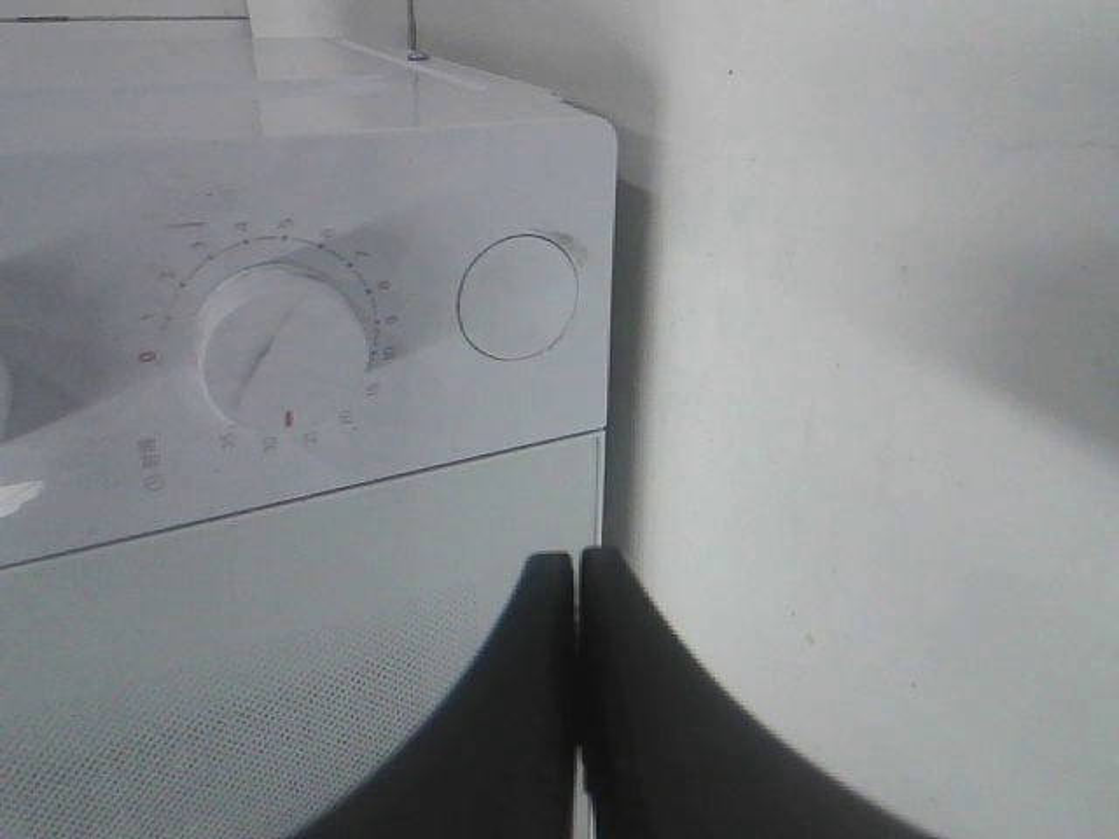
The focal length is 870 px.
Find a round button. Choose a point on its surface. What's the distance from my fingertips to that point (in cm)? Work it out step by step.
Where the fingertips would meet: at (561, 614), depth ≈ 12.0 cm
Round button: at (518, 296), depth ≈ 23.2 cm
Forward = object depth - fingertip depth = 23.2 - 12.0 = 11.2 cm
Right of the fingertips ≈ -1.1 cm
Down from the fingertips ≈ -5.6 cm
Total distance = √(forward² + right² + down²) = √(11.2² + (-1.1)² + (-5.6)²) = 12.6 cm
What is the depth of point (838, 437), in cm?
19.3
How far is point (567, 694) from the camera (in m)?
0.100
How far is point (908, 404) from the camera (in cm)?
17.4
